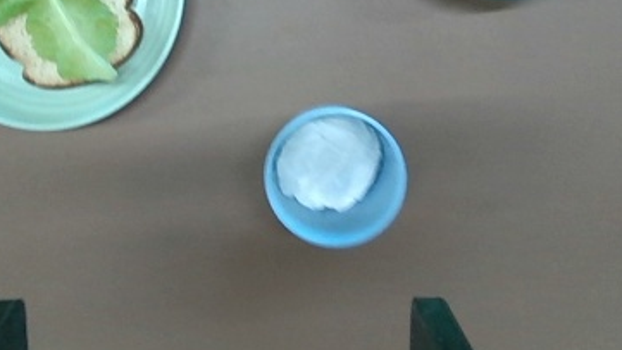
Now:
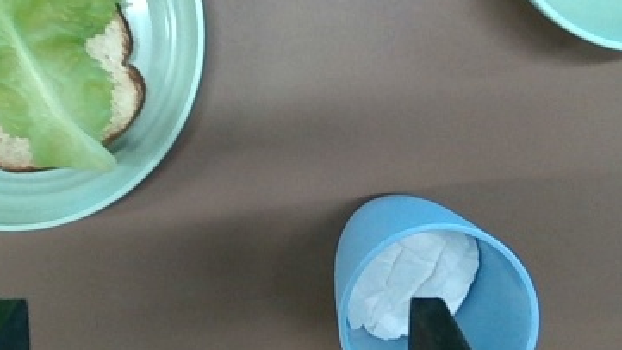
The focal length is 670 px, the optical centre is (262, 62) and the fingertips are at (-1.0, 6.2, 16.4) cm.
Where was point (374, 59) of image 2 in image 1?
[314, 8]
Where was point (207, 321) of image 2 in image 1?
[185, 204]
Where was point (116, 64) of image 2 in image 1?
[120, 9]
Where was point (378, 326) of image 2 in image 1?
[307, 199]
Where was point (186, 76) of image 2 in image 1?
[172, 18]
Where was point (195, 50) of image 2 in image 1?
out of view
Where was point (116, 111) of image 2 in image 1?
[120, 43]
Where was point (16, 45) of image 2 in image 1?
out of view
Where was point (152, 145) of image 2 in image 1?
[146, 69]
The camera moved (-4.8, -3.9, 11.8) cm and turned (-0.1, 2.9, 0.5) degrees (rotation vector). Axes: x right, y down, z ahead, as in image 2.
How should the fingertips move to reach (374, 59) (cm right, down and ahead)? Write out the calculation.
Same point in image 1: (314, 8)
Lens distortion: small
Corrected for the turn = (314, 8) rotated by (0.1, -2.9, -0.5) degrees = (280, 7)
Shift in x = 280 - 374 = -94 px
Pixels from centre = 280 - 262 = 18 px
Depth = (focal length * move right - pixels from centre * move ahead) / shift = (670 * (-4.8) - 18 * 11.8) / (-94) = (-3216 - 212.4) / (-94) = -3428.4 / (-94) = 36.5 cm
Right of the camera = (x - centre x) * depth / focal length = (374 - 262) * 36.5 / 670 = 6.1 cm
Down from the camera = (y - centre y) * depth / focal length = (59 - 62) * 36.5 / 670 = -0.2 cm
From the fingertips = (right, down, depth) - fingertips = (6.1, -0.2, 36.5) - (-1.0, 6.2, 16.4) = (7.1, -6.4, 20.1) cm
Between the fingers? no
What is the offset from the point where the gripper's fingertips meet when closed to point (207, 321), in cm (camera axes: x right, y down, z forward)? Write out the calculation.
Same point in image 1: (185, 204)
Lens distortion: small
Corrected for the turn = (185, 204) rotated by (0.1, -2.9, -0.5) degrees = (152, 205)
Shift in y = 205 - 321 = -116 px
Pixels from centre = 205 - 62 = 143 px
Depth = (focal length * move down - pixels from centre * move ahead) / shift = (670 * (-3.9) - 143 * 11.8) / (-116) = (-2613 - 1687.4) / (-116) = -4300.4 / (-116) = 37.1 cm
Right of the camera = (x - centre x) * depth / focal length = (207 - 262) * 37.1 / 670 = -3.0 cm
Down from the camera = (y - centre y) * depth / focal length = (321 - 62) * 37.1 / 670 = 14.3 cm
From the fingertips = (right, down, depth) - fingertips = (-3.0, 14.3, 37.1) - (-1.0, 6.2, 16.4) = (-2.0, 8.1, 20.7) cm
Between the fingers? no
